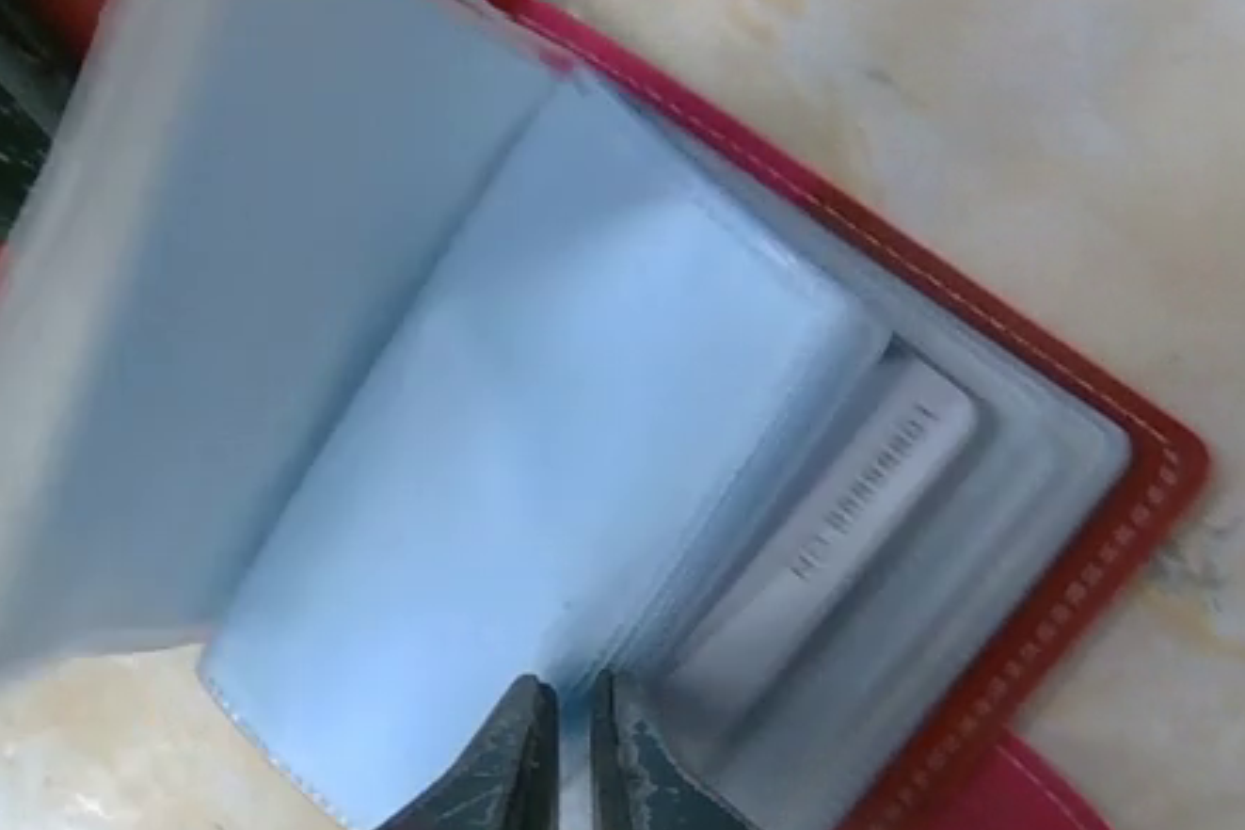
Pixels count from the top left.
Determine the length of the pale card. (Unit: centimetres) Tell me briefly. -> I'd guess 5 centimeters.
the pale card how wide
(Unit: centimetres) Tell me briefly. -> Maybe 1 centimeter.
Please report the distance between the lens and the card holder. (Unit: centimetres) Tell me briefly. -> Close to 14 centimeters.
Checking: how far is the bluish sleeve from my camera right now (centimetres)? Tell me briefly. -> That's 15 centimeters.
